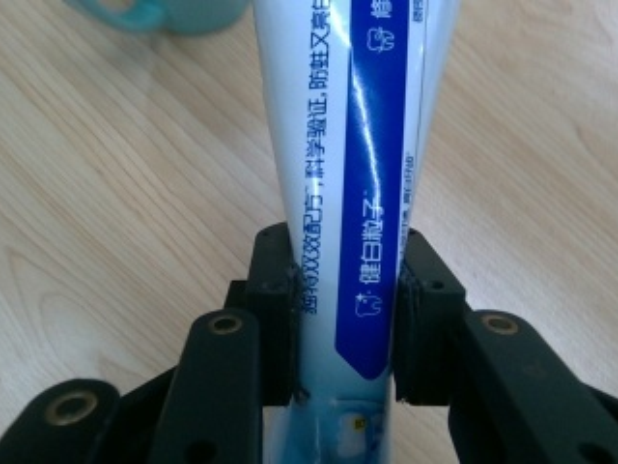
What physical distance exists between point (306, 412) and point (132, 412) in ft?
0.117

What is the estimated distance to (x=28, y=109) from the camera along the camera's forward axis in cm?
21.7

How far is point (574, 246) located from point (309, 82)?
168mm

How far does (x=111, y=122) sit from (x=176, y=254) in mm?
80

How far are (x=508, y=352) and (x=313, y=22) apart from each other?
0.207ft

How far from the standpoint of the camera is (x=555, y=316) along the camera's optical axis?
18.4 cm

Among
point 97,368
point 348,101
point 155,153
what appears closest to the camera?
point 348,101

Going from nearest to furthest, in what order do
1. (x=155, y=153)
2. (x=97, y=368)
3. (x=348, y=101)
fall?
(x=348, y=101)
(x=97, y=368)
(x=155, y=153)

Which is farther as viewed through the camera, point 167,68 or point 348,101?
point 167,68

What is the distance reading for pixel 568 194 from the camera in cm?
19.6

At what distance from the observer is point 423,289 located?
7.4 cm

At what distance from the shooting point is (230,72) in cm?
21.7

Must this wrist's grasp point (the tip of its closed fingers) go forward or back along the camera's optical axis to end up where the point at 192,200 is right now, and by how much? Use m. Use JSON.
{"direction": "forward", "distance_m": 0.089}

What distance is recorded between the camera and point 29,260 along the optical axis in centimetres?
19.8

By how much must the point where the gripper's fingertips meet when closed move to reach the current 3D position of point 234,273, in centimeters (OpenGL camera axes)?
(-4.0, -1.3, -8.0)

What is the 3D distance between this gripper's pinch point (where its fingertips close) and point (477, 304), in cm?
10.3

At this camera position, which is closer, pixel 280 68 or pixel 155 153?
pixel 280 68

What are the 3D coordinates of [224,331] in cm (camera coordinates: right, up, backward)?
(-1.4, -1.6, -6.8)

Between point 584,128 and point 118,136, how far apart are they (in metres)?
0.229

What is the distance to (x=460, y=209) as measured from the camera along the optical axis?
19.6 cm

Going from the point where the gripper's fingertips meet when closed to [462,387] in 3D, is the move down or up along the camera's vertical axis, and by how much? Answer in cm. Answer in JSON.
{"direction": "down", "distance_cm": 2.0}

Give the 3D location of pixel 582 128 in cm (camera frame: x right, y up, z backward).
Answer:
(13.1, 5.0, -20.3)

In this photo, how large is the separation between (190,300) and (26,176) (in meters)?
0.109

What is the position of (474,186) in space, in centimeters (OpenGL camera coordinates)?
(7.7, 2.1, -19.9)

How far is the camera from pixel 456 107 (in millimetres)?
208

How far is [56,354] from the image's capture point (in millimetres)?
187

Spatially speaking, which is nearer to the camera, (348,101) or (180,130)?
(348,101)
